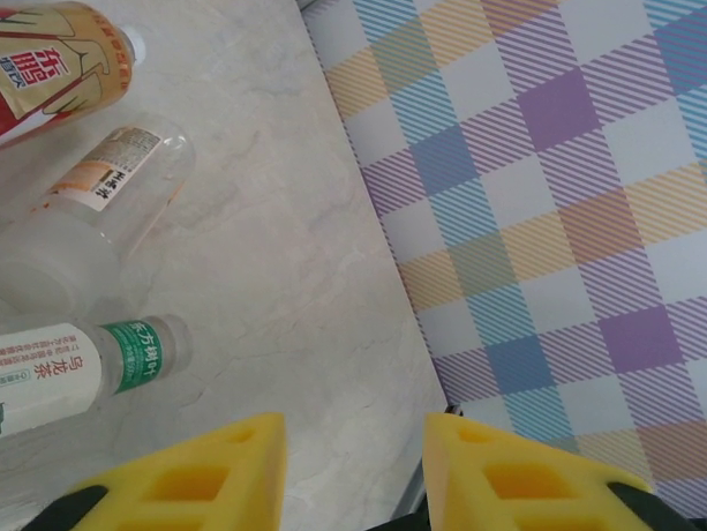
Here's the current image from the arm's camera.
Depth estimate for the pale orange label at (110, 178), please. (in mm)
266 mm
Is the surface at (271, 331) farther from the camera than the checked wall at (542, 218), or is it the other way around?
the checked wall at (542, 218)
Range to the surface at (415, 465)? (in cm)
58.9 cm
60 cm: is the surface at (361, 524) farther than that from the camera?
no
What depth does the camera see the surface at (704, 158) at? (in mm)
575 mm
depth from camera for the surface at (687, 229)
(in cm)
59.7 cm
